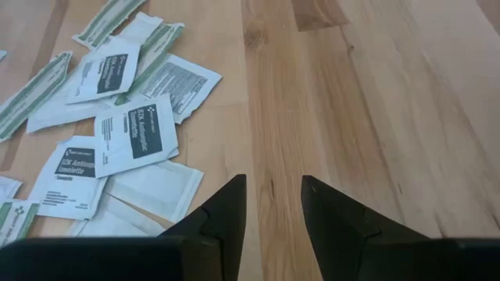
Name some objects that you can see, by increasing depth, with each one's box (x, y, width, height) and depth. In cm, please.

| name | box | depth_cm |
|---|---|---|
| white antiseptic towelette packet | [68, 194, 97, 43] | 15.3 |
| white antiseptic towelette packet | [105, 161, 99, 62] | 15.6 |
| white antiseptic towelette packet | [0, 199, 39, 48] | 16.1 |
| white antiseptic towelette packet | [29, 136, 78, 84] | 16.6 |
| white antiseptic towelette packet | [0, 176, 23, 24] | 17.1 |
| white antiseptic towelette packet | [95, 96, 83, 82] | 17.4 |
| white antiseptic towelette packet | [105, 54, 117, 70] | 18.8 |
| white antiseptic towelette packet | [27, 12, 135, 121] | 19.4 |
| white antiseptic towelette packet | [66, 37, 75, 67] | 20.0 |

